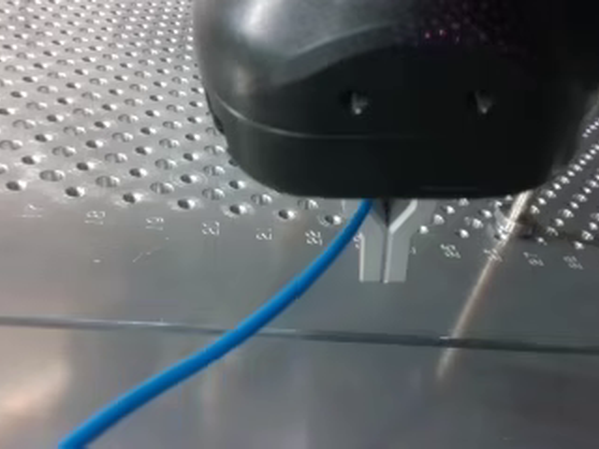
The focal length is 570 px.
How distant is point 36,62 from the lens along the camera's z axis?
31.4 cm

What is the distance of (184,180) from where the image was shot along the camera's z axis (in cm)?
24.6

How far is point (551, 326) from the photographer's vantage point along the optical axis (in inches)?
8.07

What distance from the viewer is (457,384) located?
0.563 ft

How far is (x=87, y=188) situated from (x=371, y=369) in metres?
0.129

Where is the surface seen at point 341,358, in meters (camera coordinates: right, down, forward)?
(0.013, 0.041, 0.172)

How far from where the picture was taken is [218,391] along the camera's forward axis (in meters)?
0.153

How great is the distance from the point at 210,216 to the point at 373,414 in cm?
10.4

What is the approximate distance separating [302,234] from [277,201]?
0.025 m

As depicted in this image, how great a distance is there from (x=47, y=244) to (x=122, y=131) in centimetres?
9.0

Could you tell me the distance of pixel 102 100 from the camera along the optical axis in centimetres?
29.1

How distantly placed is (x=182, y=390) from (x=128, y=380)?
0.014 meters

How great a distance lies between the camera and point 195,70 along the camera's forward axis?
35.3cm

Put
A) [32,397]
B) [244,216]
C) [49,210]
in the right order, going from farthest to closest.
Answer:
[244,216] > [49,210] > [32,397]

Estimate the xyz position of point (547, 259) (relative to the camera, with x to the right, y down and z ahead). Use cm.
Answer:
(11.0, 1.5, 24.6)

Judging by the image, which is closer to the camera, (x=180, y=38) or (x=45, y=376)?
(x=45, y=376)

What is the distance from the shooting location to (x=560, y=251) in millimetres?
254

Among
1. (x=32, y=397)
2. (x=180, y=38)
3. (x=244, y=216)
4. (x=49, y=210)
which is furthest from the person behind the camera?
(x=180, y=38)

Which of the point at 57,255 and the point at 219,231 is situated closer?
the point at 57,255

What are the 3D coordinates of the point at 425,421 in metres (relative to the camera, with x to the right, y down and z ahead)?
(0.036, 0.056, 0.157)

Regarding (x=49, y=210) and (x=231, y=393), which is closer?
(x=231, y=393)

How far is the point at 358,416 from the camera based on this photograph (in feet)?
0.506

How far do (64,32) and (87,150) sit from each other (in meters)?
0.152
